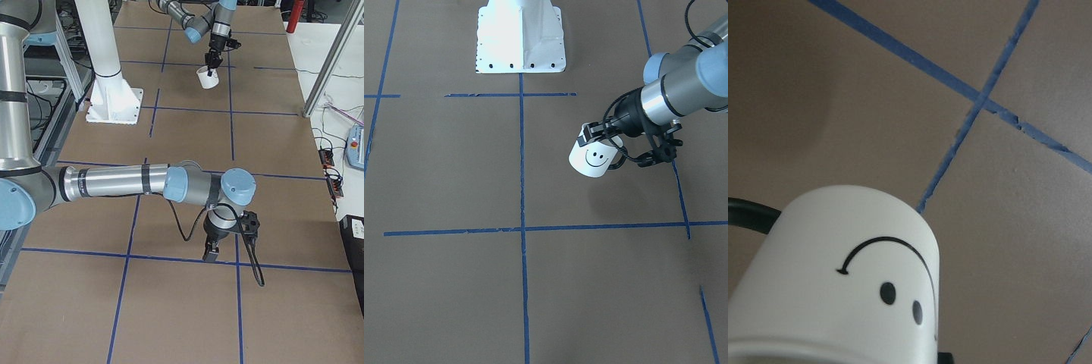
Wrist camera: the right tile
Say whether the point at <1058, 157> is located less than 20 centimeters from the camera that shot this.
No
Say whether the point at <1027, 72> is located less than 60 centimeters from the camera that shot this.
Yes
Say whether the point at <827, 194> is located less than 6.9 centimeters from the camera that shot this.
No
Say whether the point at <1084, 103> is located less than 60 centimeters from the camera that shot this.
Yes
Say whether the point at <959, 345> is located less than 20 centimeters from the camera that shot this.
No
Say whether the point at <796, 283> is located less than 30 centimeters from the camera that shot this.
Yes
